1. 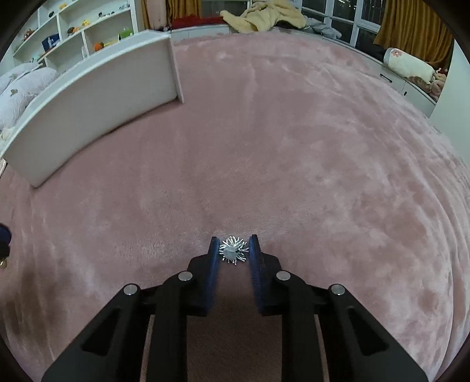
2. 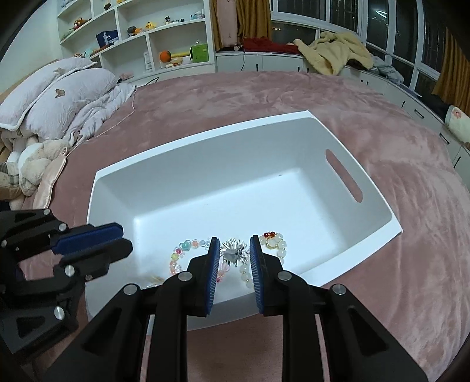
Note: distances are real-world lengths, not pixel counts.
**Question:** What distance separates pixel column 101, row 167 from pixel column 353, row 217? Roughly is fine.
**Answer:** 45 centimetres.

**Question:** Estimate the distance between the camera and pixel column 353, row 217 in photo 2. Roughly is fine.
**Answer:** 18 centimetres.

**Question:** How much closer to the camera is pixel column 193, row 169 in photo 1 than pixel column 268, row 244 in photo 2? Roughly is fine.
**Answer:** 7 centimetres.

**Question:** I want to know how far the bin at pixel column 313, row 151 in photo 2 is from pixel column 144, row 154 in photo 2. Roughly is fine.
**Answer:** 22 centimetres.

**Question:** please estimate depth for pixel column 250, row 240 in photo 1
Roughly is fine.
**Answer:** 12 centimetres.

